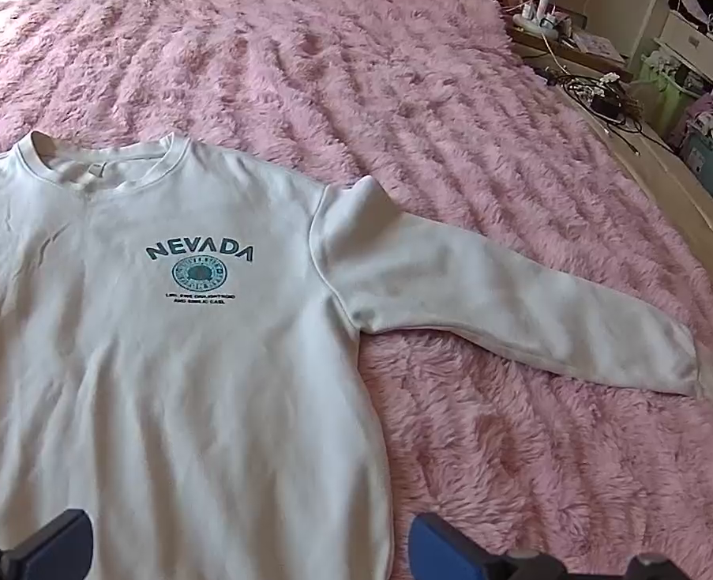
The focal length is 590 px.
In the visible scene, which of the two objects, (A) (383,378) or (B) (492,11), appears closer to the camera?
(A) (383,378)

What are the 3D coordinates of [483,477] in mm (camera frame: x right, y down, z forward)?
(97, 134, 414)

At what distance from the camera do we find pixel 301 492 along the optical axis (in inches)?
14.84

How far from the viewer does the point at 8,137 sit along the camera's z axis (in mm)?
612

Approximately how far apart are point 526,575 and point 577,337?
50.5cm

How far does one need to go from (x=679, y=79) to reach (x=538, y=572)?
9.275 ft

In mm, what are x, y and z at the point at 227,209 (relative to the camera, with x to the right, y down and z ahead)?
(-127, -83, 583)

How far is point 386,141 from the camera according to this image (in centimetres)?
77.0

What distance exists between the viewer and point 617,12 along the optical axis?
233.9 cm

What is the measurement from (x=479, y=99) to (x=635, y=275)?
0.46 metres

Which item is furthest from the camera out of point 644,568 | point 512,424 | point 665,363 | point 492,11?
point 492,11

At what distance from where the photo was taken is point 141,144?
2.119ft

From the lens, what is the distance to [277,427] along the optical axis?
41.0 centimetres

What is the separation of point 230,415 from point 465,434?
178 mm

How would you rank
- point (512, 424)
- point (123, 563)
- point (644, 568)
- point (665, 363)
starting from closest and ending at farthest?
point (644, 568) < point (123, 563) < point (512, 424) < point (665, 363)

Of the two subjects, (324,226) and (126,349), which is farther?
(324,226)

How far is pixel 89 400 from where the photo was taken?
15.06 inches

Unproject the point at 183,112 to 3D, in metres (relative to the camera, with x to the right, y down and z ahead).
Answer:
(-0.218, -0.239, 0.736)

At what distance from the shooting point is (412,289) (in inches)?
21.55

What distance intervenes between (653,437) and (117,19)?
3.611ft

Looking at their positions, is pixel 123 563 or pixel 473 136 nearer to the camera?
pixel 123 563

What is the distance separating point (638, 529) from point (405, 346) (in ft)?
0.82

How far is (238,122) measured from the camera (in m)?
0.73
